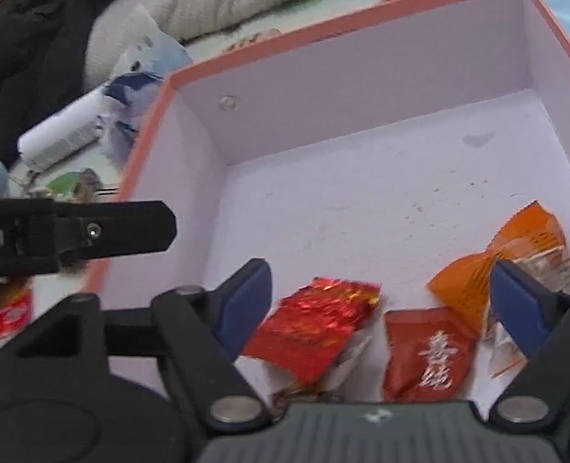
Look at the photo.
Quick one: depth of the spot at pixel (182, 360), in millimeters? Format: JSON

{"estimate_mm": 75}

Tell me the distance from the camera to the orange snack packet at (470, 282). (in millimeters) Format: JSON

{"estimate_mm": 266}

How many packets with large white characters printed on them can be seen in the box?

There is one packet with large white characters on it.

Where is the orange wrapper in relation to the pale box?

Inside the box

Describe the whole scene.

A dark gripper with blue pads reaches over an open box with a pale inside and a pinkish rim. A few small, shiny wrapped packets lie near the gripper, and most of the box floor is bare. Other items, including a white cylindrical object, are scattered outside the box.

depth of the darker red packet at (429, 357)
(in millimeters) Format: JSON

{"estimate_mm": 265}

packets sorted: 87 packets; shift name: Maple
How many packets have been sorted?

87 packets

